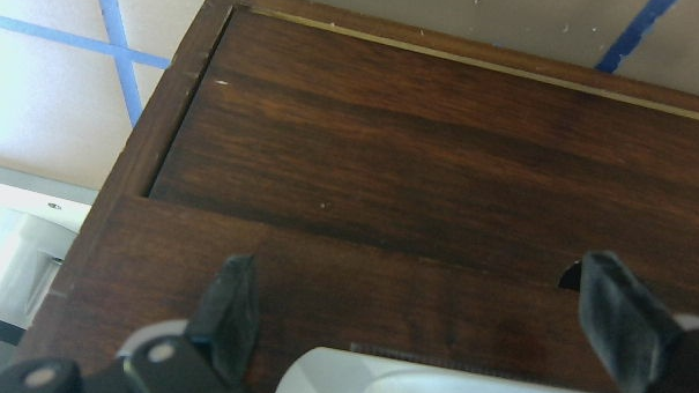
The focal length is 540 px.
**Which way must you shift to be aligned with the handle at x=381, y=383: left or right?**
left

